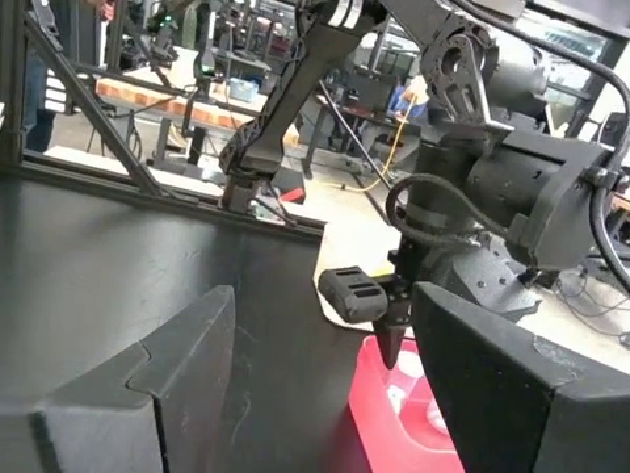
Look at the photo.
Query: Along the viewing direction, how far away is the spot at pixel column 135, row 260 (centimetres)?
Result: approx. 51.8 cm
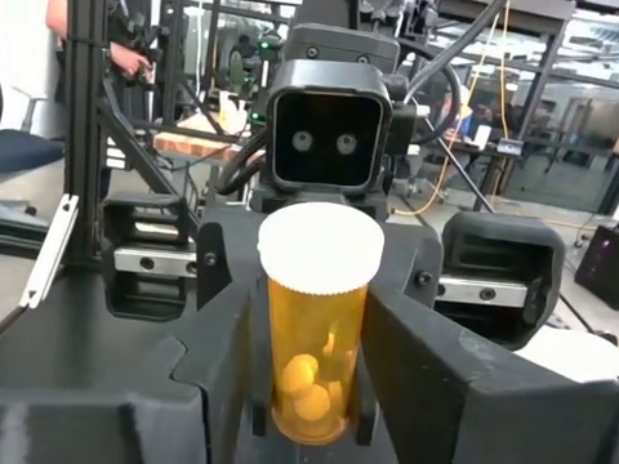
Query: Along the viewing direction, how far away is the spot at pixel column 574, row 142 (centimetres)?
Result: approx. 471.8 cm
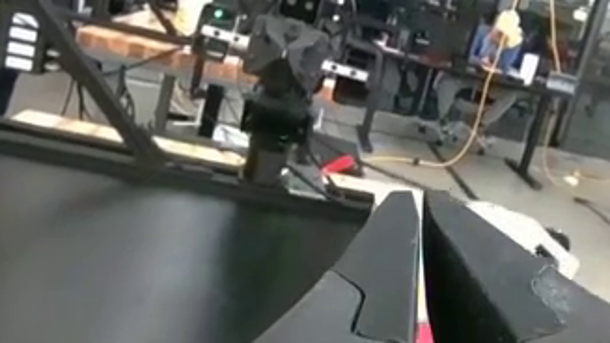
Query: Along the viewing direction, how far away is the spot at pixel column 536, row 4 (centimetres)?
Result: approx. 471.7 cm
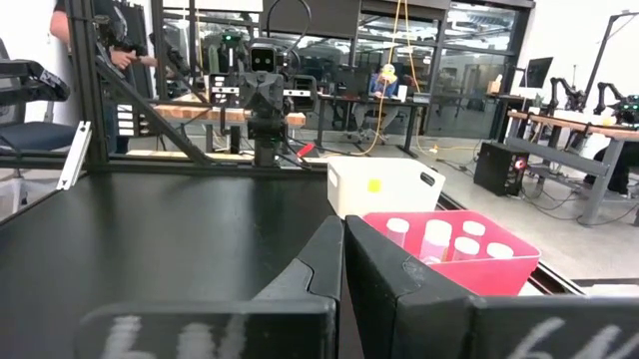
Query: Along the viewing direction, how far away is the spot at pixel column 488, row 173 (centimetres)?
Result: approx. 345.7 cm
